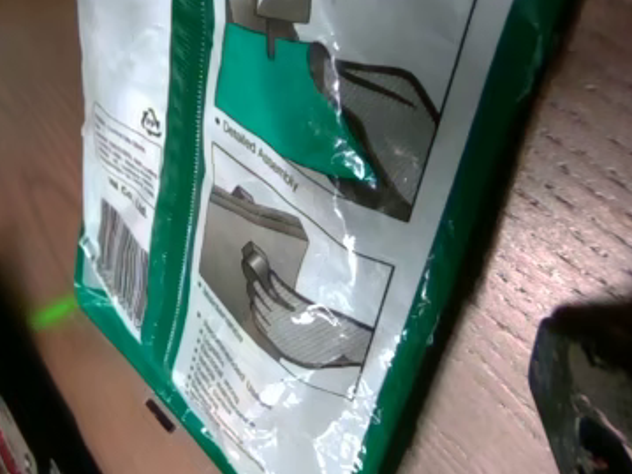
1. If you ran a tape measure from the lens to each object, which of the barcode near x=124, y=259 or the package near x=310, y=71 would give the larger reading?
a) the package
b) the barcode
b) the barcode
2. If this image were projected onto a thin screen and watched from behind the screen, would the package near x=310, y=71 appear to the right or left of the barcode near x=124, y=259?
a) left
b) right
a) left
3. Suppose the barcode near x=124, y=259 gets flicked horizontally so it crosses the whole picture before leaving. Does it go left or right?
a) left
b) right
b) right
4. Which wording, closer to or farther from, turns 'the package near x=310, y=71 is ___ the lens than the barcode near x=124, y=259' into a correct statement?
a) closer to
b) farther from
a) closer to
